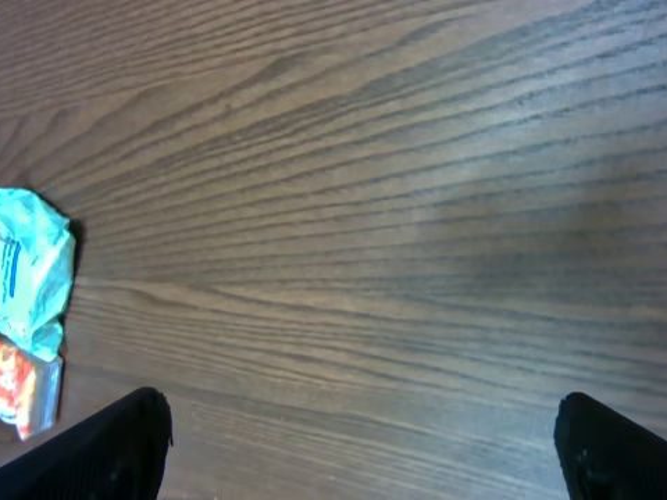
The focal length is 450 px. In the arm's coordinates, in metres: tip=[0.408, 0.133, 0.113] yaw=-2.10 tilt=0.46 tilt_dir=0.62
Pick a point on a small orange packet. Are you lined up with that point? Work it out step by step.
Small orange packet: at (25, 375)
Spot straight below the gripper: (475, 268)
Gap right in the image ≈ -0.335 m
Gap up in the image ≈ -0.126 m
Image right, in the arm's axes = (cos(yaw), sin(yaw)) = (cos(-2.10), sin(-2.10)) = (-0.505, -0.863)
Image up, in the arm's axes = (-sin(yaw), cos(yaw)) = (0.863, -0.505)
Move = gap right × image right + gap up × image up = -0.335 × (-0.505, -0.863) + (-0.126) × (0.863, -0.505) = (0.060, 0.353) m
Goal = tip + move = (0.408, 0.133) + (0.060, 0.353) = (0.468, 0.486) m
Length of the move = √(0.060² + 0.353²) = 0.358 m
Lined up (within 0.02 m)? 0.358 ≥ 0.02, so no
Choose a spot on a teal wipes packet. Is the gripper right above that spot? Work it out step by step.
Teal wipes packet: at (28, 238)
Spot straight below the gripper: (475, 268)
Gap right in the image ≈ -0.297 m
Gap up in the image ≈ -0.013 m (as if seen from straight overhead; perspective puts the point's pixel above the landing spot)
Image right, in the arm's axes = (cos(yaw), sin(yaw)) = (cos(-2.10), sin(-2.10)) = (-0.505, -0.863)
Image up, in the arm's axes = (-sin(yaw), cos(yaw)) = (0.863, -0.505)
Move = gap right × image right + gap up × image up = -0.297 × (-0.505, -0.863) + (-0.013) × (0.863, -0.505) = (0.139, 0.263) m
Goal = tip + move = (0.408, 0.133) + (0.139, 0.263) = (0.547, 0.396) m
Length of the move = √(0.139² + 0.263²) = 0.297 m
Lined up (within 0.02 m)? 0.297 ≥ 0.02, so no
